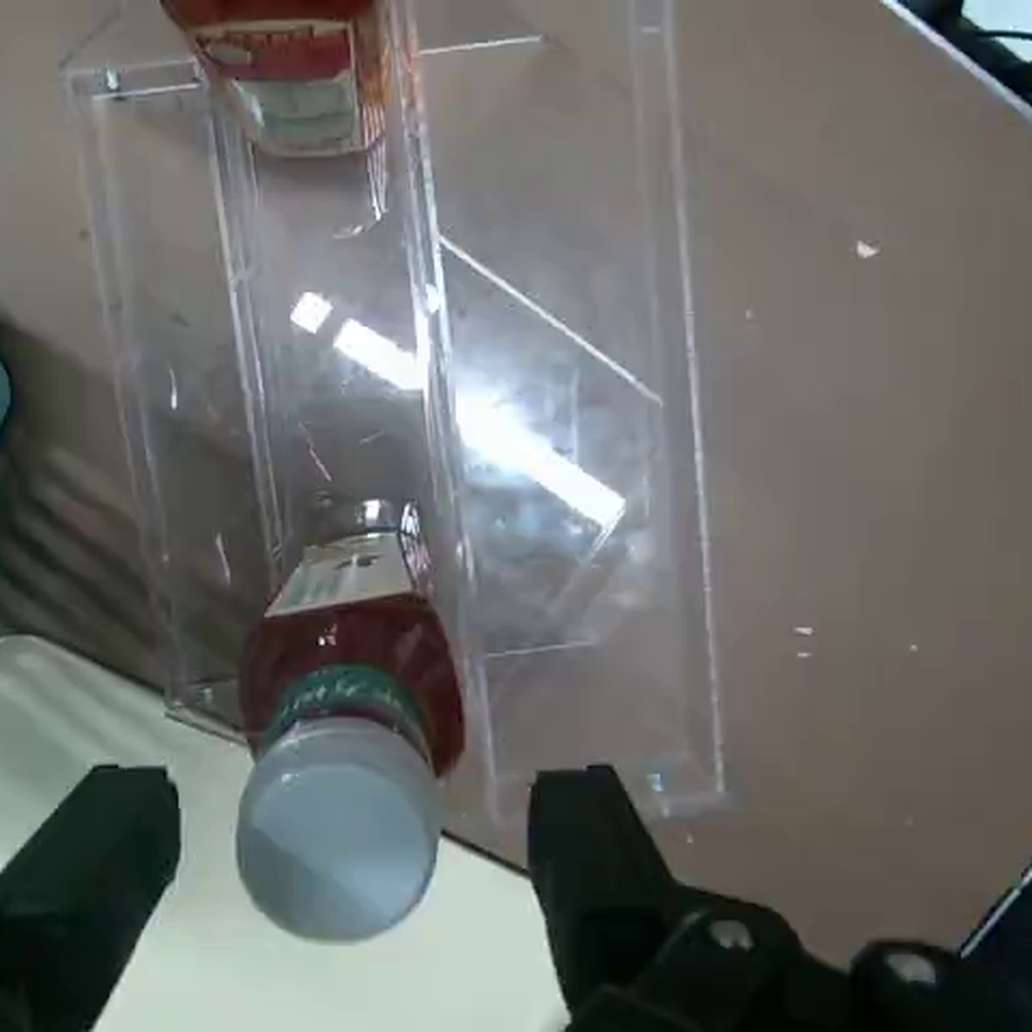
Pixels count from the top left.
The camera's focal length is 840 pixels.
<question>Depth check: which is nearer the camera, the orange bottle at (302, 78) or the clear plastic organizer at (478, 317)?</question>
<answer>The orange bottle.</answer>
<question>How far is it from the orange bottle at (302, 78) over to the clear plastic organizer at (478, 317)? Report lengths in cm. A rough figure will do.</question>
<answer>18 centimetres.</answer>
